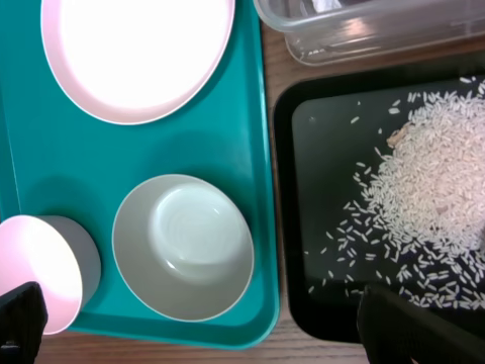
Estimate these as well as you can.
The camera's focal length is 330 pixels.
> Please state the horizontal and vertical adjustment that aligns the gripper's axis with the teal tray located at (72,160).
Left: 13.5 centimeters, then down: 5.2 centimeters
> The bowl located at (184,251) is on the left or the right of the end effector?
Left
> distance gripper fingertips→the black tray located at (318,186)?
19.5 centimeters
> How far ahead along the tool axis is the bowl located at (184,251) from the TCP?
18.0 centimeters
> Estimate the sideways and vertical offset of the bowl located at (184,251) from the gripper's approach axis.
Left: 1.6 centimeters, then down: 11.6 centimeters
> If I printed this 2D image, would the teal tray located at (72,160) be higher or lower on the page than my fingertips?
Higher
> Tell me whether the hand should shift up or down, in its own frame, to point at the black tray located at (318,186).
Down
